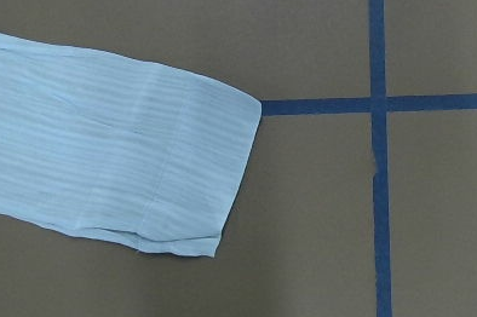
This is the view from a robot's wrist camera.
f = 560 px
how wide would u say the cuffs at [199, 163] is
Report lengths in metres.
Approx. 0.05 m.

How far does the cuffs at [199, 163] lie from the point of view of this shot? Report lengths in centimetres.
Approx. 36 cm.

